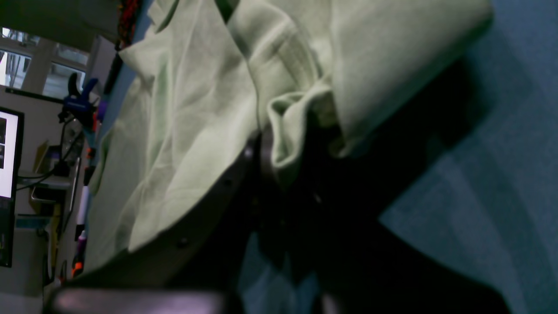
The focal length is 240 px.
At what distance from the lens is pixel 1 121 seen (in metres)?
0.897
